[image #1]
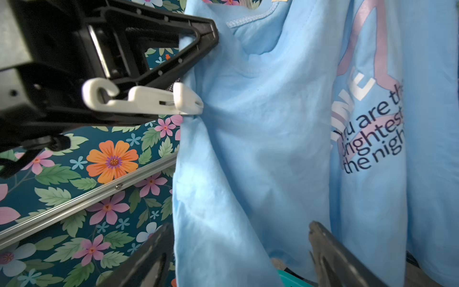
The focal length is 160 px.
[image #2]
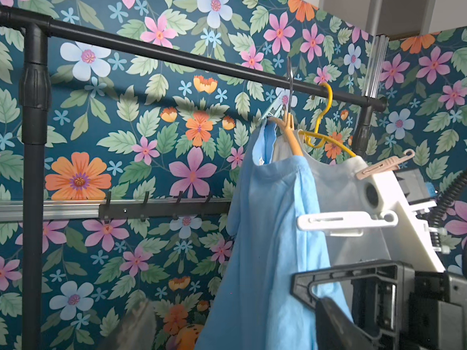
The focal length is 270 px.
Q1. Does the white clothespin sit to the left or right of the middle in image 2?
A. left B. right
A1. B.

